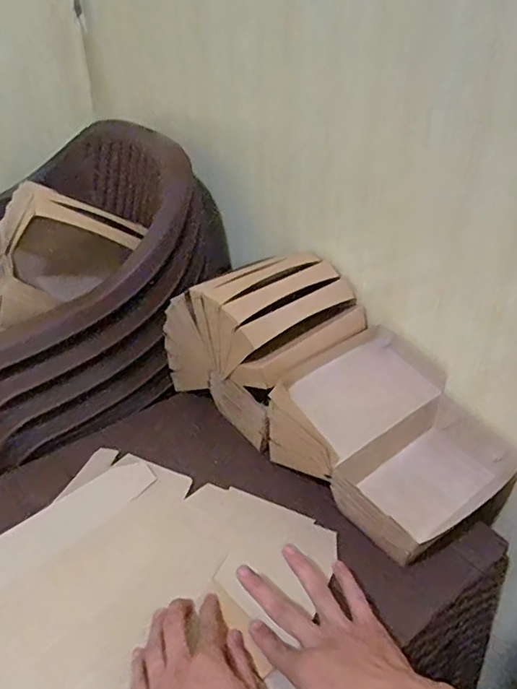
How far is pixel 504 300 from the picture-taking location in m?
0.59

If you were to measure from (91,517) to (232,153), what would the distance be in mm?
560

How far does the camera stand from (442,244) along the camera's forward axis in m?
0.61

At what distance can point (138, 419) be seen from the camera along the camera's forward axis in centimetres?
77.7

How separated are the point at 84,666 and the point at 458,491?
0.41 metres

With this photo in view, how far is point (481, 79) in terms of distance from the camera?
1.655 ft

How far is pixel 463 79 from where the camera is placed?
0.52m

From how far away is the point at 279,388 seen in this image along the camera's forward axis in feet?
2.00

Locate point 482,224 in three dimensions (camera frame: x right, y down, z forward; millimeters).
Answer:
(235, -126, 571)

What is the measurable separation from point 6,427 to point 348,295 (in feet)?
1.57

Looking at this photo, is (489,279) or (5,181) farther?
(5,181)

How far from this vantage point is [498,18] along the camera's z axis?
0.47 meters

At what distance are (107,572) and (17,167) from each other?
961 millimetres

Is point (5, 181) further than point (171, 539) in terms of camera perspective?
Yes

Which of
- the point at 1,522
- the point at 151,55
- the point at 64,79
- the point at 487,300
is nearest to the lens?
the point at 487,300

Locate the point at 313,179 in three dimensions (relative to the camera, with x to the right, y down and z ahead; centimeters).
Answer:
(7.3, -21.9, 72.4)

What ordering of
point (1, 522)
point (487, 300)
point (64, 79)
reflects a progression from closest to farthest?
1. point (487, 300)
2. point (1, 522)
3. point (64, 79)

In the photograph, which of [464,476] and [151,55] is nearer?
[464,476]

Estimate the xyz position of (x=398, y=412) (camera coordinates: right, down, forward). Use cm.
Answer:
(16.7, 8.1, 65.2)

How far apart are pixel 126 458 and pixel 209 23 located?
2.061ft

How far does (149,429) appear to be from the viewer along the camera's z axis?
760mm

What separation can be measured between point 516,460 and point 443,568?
5.71 inches

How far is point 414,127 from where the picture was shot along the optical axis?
1.907 ft
